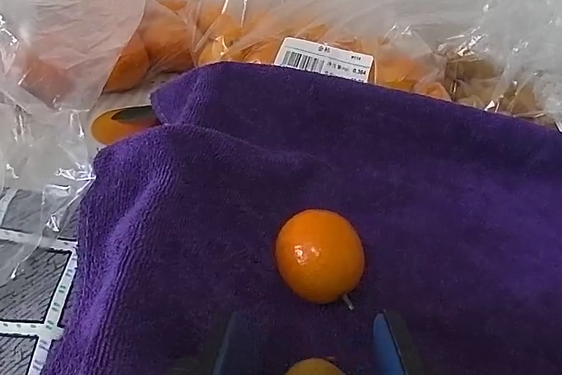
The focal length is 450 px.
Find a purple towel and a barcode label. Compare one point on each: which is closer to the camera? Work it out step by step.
Purple towel: pixel (526, 249), depth: about 20.6 cm
Barcode label: pixel (299, 55), depth: about 25.9 cm
Compare the depths: 20.6 < 25.9
Closer: purple towel
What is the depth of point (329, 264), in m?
0.150
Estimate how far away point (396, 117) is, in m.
0.226
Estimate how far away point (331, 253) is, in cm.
15.0
